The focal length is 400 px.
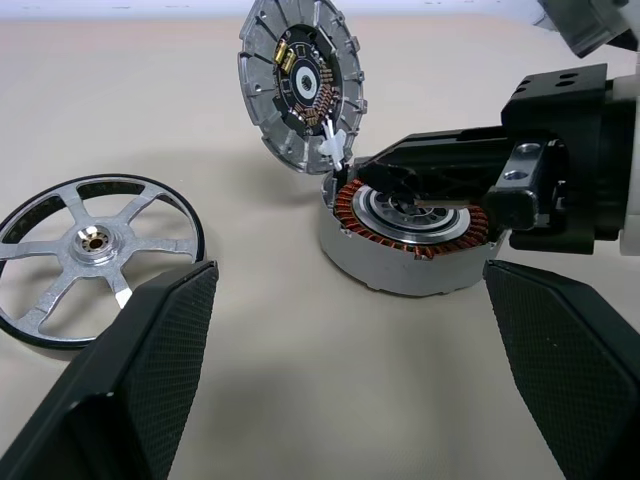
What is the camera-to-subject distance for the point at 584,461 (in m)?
0.065

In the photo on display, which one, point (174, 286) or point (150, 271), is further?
point (150, 271)

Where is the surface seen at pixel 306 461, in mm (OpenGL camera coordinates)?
(-3, -69, -123)

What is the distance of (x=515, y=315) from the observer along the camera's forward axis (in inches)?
3.46

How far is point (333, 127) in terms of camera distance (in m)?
0.218

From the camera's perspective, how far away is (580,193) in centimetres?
12.6

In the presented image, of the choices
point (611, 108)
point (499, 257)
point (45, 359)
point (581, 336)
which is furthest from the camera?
point (499, 257)

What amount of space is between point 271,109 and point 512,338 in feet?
0.459

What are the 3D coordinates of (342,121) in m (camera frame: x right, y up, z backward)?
(0.015, 0.068, -0.223)

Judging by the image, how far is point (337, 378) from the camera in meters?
0.150

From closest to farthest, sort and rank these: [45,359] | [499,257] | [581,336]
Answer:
[581,336] < [45,359] < [499,257]

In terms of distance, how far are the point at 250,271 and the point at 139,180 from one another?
0.224ft

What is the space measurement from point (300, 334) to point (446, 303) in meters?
0.071

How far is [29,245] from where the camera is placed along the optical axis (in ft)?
0.526

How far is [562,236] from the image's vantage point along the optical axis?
0.138m

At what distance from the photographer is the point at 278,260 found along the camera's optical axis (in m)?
0.204

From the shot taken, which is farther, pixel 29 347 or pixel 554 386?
pixel 29 347

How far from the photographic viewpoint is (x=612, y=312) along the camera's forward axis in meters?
0.067

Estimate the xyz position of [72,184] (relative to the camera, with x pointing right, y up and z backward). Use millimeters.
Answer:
(-113, 27, -182)

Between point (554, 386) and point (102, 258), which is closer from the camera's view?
point (554, 386)

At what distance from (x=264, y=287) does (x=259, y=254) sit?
24mm

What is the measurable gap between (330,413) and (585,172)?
0.379 feet

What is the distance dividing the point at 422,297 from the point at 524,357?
0.341ft
